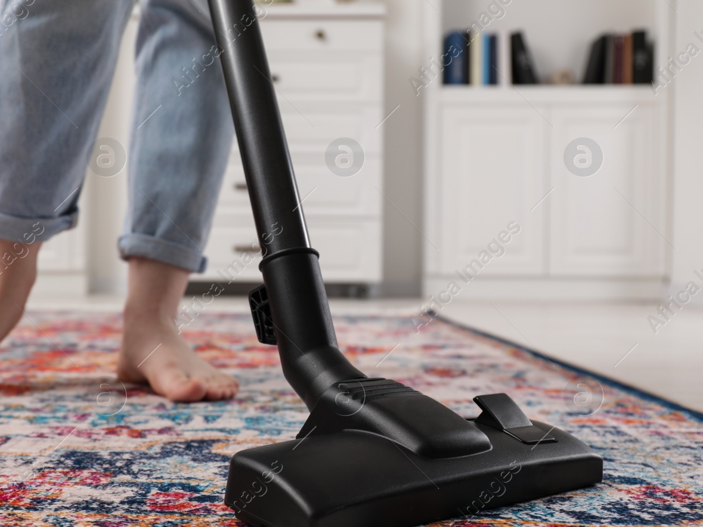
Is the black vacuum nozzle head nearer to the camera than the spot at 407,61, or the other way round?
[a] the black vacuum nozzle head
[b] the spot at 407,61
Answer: [a]
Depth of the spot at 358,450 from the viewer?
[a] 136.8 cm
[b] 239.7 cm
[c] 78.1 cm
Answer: [c]
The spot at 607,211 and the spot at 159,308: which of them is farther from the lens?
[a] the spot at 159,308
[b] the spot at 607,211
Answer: [b]
